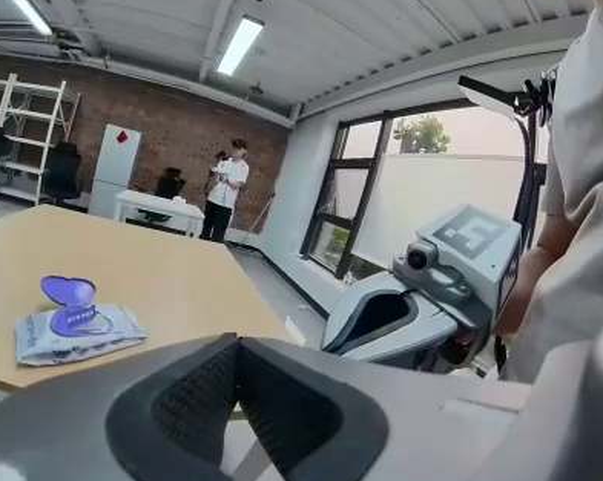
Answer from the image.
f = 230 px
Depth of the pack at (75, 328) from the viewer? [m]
0.25 m.
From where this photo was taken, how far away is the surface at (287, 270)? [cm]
366 cm.
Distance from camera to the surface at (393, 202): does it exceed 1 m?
Yes.
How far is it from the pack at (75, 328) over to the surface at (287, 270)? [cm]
343 cm.
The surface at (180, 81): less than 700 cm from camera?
Yes.
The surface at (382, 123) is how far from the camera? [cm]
294 cm.
